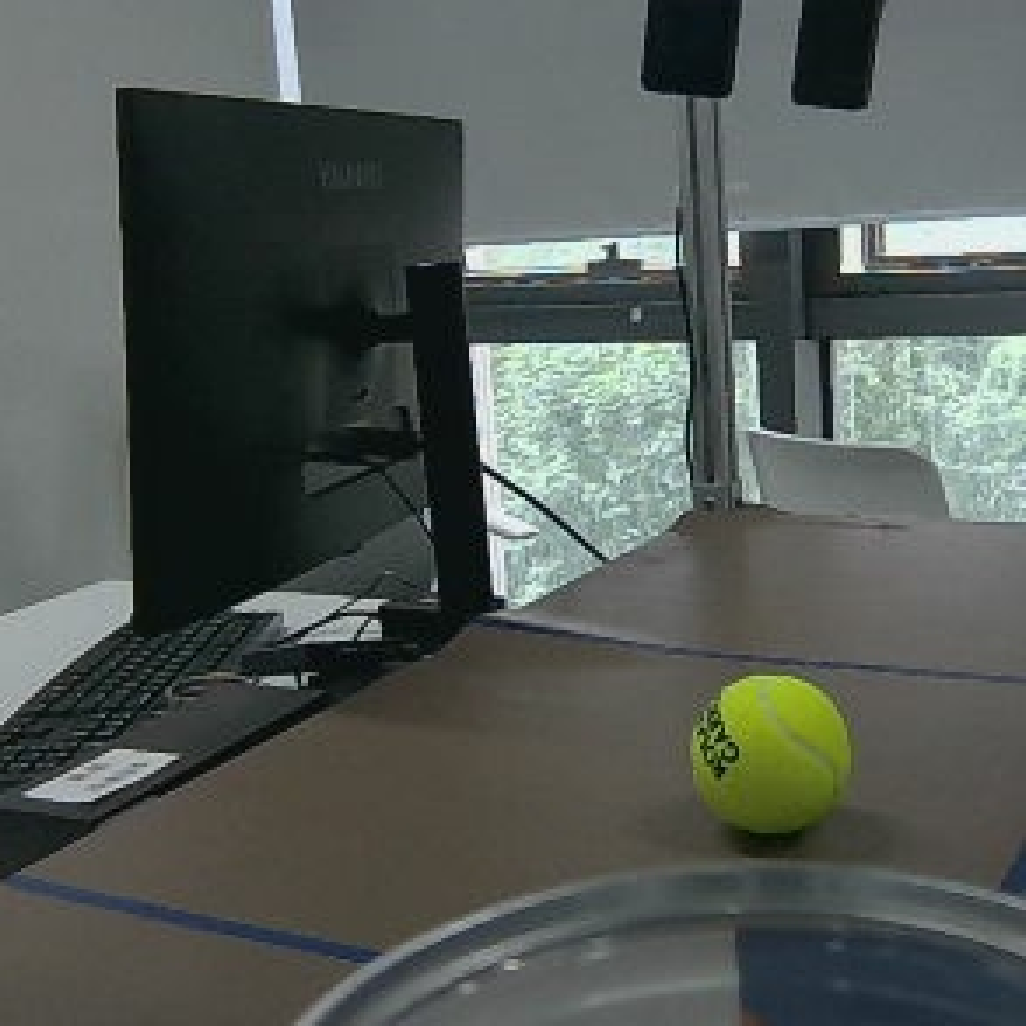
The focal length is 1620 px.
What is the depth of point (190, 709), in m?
1.041
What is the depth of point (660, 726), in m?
0.839
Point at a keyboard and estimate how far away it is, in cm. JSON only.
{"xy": [127, 677], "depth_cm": 127.2}
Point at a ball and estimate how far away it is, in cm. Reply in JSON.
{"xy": [772, 747], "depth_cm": 67.1}
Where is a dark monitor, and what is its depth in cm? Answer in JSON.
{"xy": [306, 439], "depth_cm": 110.2}
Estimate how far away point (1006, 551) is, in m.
1.168
